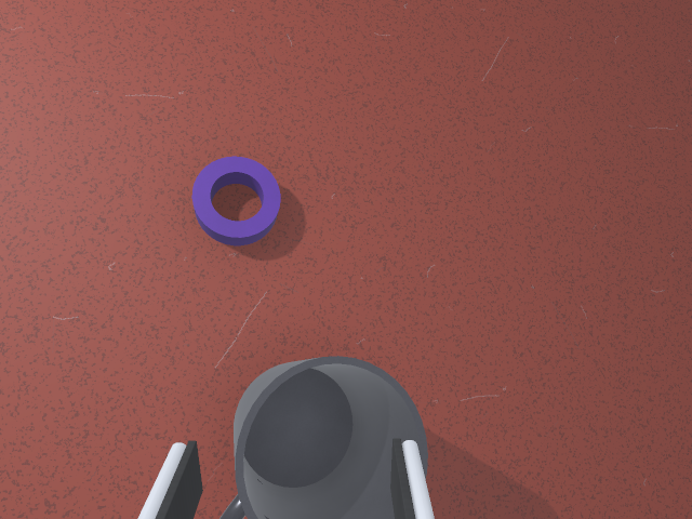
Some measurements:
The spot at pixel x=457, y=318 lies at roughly 320 mm from the camera.
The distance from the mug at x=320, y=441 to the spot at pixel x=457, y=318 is 123 mm.
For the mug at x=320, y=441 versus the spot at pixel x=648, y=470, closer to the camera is the mug at x=320, y=441.
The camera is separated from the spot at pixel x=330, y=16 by 353 mm.
